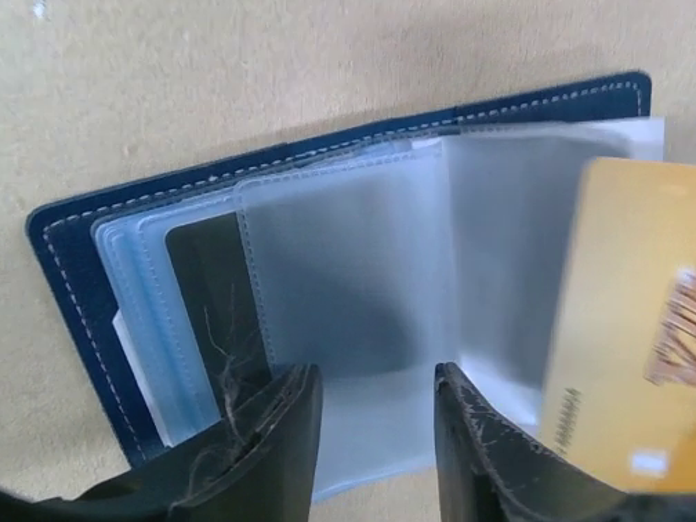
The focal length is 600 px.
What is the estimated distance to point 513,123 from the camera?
0.161 meters

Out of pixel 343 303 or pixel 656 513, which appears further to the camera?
pixel 343 303

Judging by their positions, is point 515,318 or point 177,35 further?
point 515,318

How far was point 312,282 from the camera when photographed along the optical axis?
15.0 centimetres

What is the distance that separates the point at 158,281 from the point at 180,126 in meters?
0.034

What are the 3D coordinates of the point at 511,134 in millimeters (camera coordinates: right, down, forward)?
(42, -32, 150)

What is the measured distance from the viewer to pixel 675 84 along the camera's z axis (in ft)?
0.599

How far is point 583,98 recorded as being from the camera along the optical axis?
0.553ft

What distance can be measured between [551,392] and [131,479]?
9.4 cm

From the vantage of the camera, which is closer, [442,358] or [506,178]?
[506,178]

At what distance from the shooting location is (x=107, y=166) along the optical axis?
132 millimetres

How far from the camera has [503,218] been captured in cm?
15.1

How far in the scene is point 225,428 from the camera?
0.325 feet

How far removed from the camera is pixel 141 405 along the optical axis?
0.147 m

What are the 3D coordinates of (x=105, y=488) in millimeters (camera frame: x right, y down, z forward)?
(-30, 28, 76)

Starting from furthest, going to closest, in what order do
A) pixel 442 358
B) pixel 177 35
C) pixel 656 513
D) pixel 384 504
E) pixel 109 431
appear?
1. pixel 384 504
2. pixel 442 358
3. pixel 109 431
4. pixel 177 35
5. pixel 656 513

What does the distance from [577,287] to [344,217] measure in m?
0.058

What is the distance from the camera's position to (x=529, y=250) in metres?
0.151

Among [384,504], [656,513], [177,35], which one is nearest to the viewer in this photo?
[656,513]

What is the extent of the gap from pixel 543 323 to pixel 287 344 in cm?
6.8

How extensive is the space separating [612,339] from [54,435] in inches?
5.14

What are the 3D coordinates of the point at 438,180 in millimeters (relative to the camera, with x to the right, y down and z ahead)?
(24, -21, 152)

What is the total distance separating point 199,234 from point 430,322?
0.221 feet
